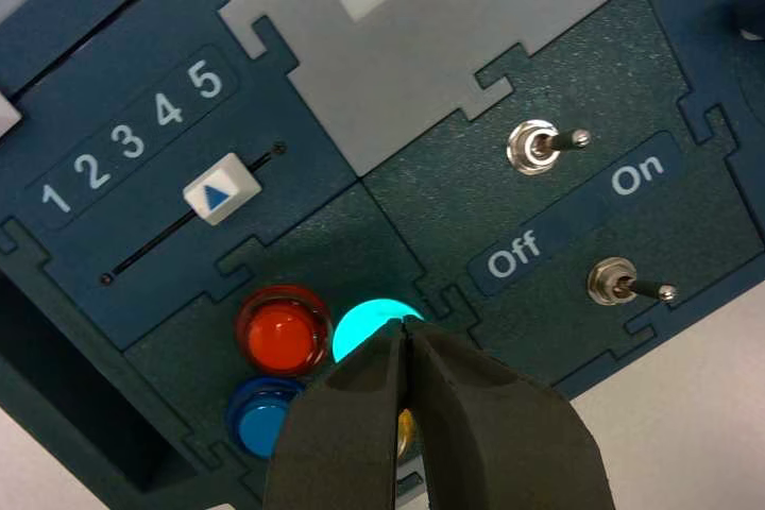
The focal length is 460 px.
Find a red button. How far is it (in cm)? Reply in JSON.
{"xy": [284, 324], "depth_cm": 14.2}
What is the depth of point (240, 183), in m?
0.128
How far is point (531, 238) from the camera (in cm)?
14.8
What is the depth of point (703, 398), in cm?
26.6
